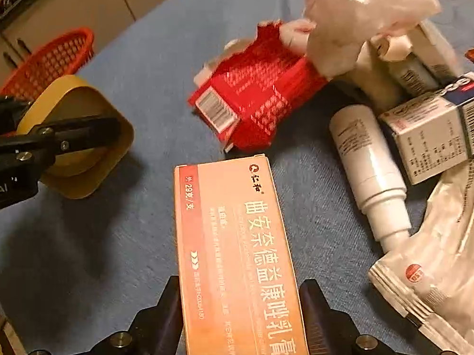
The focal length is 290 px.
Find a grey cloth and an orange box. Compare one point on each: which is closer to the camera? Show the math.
Grey cloth: at (70, 270), depth ~ 18.0 cm
Orange box: at (242, 312), depth ~ 8.7 cm
Depths: 8.7 < 18.0
Closer to the camera: orange box
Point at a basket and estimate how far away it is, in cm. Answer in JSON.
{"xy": [60, 57], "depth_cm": 36.6}
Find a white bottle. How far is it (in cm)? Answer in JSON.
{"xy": [374, 177], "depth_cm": 13.9}
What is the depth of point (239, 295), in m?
0.089
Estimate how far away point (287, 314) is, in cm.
8.9
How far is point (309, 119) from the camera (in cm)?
18.9
